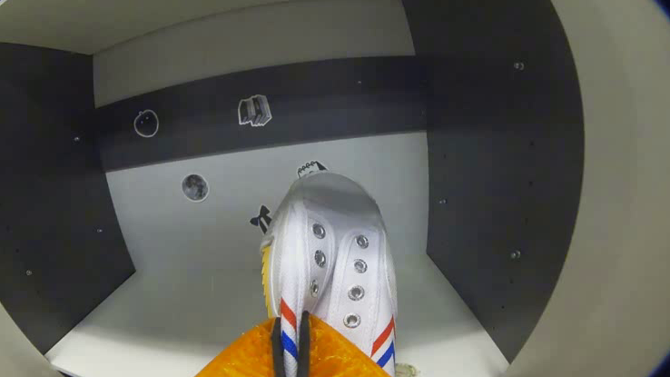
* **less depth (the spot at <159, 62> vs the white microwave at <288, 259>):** not in the image
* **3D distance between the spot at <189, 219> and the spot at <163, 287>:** 13 cm
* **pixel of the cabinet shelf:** <143, 325>
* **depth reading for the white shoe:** 16 cm
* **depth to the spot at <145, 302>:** 30 cm
